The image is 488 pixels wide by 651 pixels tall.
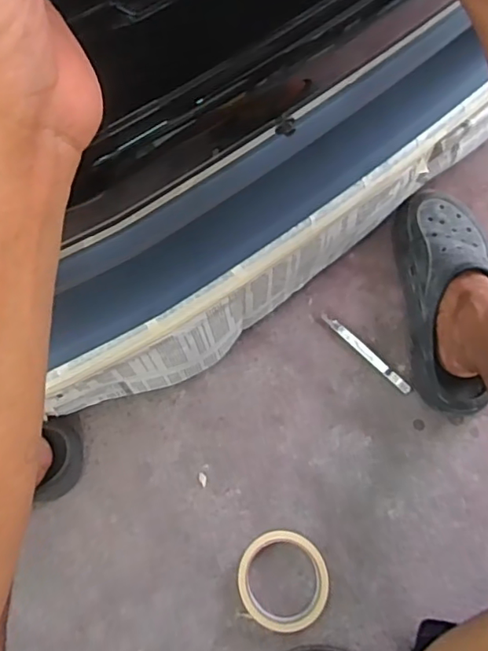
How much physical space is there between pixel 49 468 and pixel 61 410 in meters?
0.067

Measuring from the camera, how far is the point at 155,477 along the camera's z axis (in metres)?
0.691

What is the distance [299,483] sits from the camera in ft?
2.258

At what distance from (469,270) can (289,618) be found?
43.7 cm

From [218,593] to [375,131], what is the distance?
0.532m

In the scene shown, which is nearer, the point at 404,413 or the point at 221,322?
the point at 221,322

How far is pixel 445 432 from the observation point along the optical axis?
70.3 cm

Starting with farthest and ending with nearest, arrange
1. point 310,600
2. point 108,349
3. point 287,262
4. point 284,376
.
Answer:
point 284,376 > point 310,600 > point 287,262 > point 108,349

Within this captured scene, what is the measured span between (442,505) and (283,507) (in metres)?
0.186

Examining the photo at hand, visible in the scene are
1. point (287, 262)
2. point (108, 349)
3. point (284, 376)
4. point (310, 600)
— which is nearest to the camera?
point (108, 349)

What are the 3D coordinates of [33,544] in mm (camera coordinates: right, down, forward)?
(-247, 252, 667)

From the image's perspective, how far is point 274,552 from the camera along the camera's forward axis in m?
0.664

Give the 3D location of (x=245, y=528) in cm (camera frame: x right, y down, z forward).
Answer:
(0.0, 23.3, 67.5)

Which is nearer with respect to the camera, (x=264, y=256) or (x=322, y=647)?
(x=264, y=256)

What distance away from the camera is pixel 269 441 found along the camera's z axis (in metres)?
0.701

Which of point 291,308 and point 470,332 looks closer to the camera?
point 470,332

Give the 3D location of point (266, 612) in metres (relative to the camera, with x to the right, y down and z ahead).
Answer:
(0.022, 0.306, 0.640)

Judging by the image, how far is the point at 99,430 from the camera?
0.709m

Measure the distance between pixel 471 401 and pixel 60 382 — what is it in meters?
0.462

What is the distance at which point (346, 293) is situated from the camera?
75.5 cm

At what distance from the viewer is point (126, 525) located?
0.676 meters

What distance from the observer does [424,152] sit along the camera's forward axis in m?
0.608

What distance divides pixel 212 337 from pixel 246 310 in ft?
0.182
